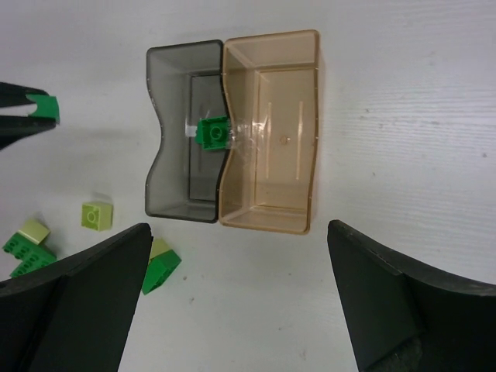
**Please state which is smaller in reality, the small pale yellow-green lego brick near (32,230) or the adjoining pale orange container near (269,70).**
small pale yellow-green lego brick

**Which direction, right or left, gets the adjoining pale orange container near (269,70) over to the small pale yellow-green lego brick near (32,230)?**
left

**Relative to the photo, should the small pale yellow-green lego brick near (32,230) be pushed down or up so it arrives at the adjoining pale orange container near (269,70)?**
up

